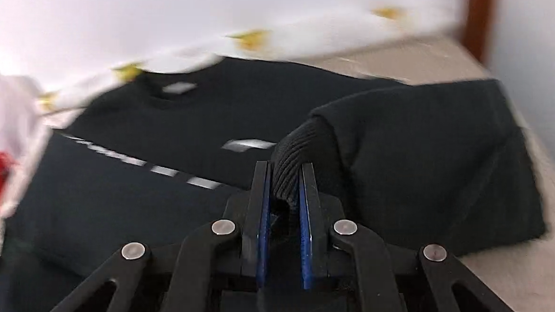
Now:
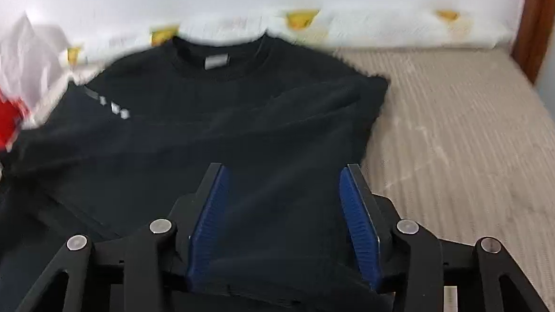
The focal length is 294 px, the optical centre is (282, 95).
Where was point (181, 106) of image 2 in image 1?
[159, 137]
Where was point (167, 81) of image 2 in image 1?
[142, 115]
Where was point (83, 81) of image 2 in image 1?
[62, 126]
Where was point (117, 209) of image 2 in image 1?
[123, 239]
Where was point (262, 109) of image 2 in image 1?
[232, 129]
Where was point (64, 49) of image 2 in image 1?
[35, 97]
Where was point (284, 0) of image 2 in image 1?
[237, 24]
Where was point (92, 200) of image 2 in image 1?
[98, 236]
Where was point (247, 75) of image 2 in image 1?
[214, 100]
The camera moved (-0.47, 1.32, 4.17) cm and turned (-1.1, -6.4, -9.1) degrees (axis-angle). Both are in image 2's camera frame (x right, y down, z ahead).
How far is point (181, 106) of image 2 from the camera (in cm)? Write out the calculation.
Match in image 1: (159, 137)
Lens distortion: too large to triangulate
Estimated depth ~ 36.6 cm
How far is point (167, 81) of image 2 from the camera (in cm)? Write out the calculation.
Match in image 1: (142, 115)
Lens distortion: too large to triangulate
Estimated depth ~ 41.5 cm
